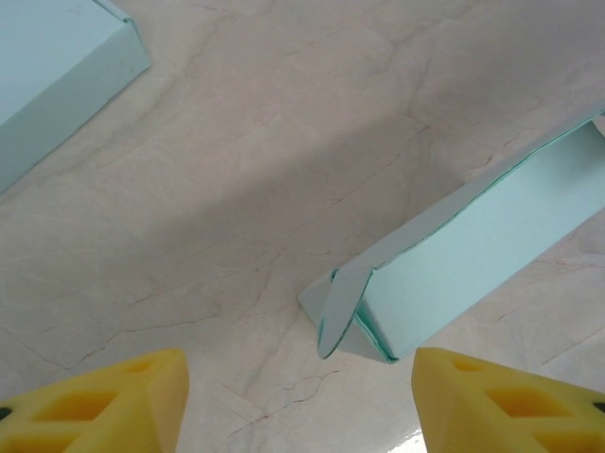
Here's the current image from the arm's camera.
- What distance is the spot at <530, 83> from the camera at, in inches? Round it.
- 12 in.
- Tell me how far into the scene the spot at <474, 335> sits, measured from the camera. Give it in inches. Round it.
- 10 in.
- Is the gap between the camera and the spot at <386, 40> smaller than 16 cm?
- No.
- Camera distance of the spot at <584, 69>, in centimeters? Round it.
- 32 cm.
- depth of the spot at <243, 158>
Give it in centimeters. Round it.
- 27 cm.
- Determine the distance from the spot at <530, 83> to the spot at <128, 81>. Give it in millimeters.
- 327 mm.
